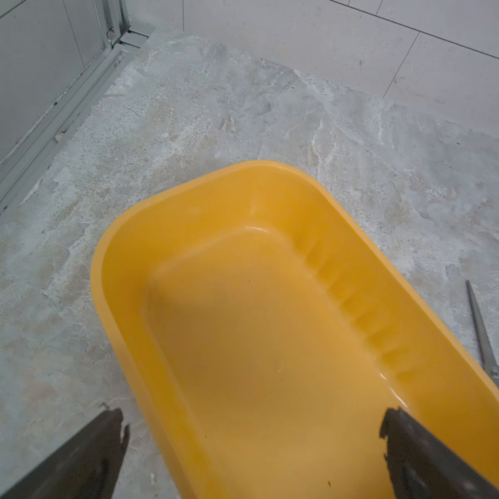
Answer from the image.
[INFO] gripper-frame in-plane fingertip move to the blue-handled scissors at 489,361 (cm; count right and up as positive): [19.0, -8.2]
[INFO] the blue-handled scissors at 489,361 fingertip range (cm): 23.2
